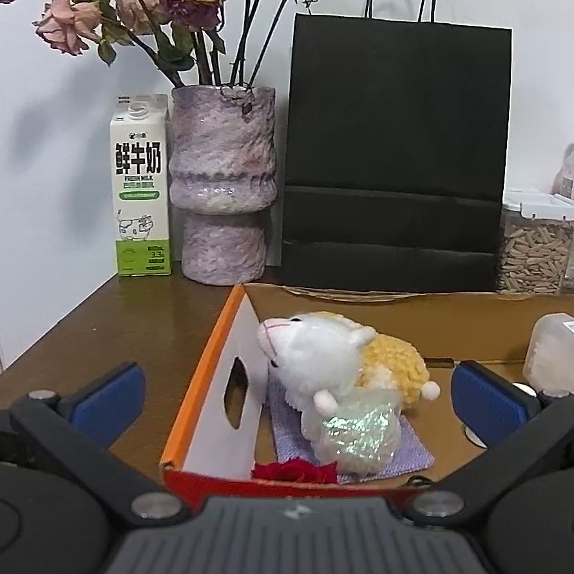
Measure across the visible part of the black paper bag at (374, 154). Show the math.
Actual size ≈ 25.1 cm
Edge pixels: (287, 149), (504, 162)
Size in the image = √((504 − 287)² + (162 − 149)²) = 217 px
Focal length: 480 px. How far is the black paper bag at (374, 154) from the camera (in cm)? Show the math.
Distance = focal length × actual size / size in the image = 480 × 25.1 / 217 = 55.5 cm
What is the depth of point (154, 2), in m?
0.508
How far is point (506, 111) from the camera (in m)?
0.495
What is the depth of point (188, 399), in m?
0.239
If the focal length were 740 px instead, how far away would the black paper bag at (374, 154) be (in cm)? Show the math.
Distance = focal length × actual size / size in the image = 740 × 25.1 / 217 = 85.6 cm
